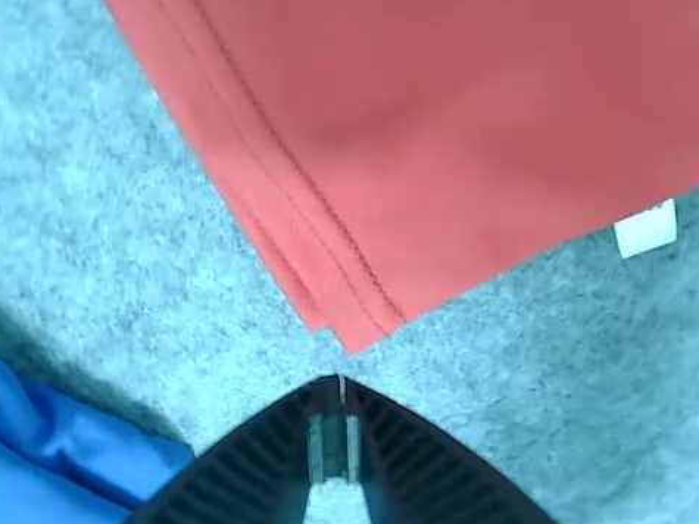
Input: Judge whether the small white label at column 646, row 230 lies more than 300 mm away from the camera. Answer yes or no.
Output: No.
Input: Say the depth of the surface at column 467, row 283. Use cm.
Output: Looks like 17.7 cm.
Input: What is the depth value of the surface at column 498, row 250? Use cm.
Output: I'd say 17.4 cm.
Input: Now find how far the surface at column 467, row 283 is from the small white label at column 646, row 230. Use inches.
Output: That's roughly 2.0 in.
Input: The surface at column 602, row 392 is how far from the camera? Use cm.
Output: I'd say 20.3 cm.
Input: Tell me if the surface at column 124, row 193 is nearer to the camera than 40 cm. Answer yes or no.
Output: Yes.
